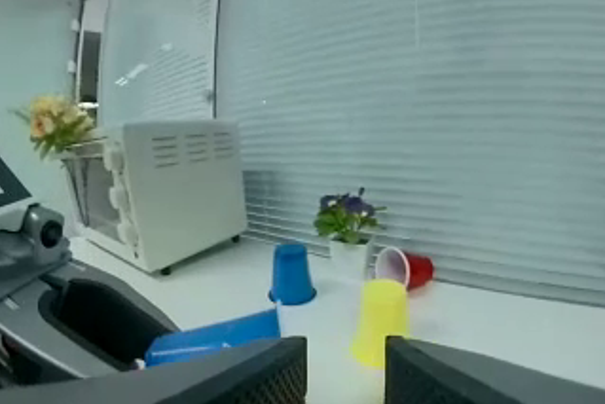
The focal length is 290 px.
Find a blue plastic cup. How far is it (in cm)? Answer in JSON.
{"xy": [213, 338], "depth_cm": 12.8}
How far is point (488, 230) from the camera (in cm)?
44.8
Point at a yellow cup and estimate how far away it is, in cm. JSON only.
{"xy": [385, 302], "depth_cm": 27.4}
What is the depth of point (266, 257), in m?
0.57
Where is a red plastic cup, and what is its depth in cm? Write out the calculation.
Pixel: (393, 264)
Edge pixels: (375, 260), (432, 277)
Apparent size = √((432 − 375)² + (277 − 260)²) = 59 px
Actual size ≈ 9.5 cm
Depth = focal length × actual size ÷ apparent size = 290 × 9.5 ÷ 59 = 46.7 cm
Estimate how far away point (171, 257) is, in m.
0.46
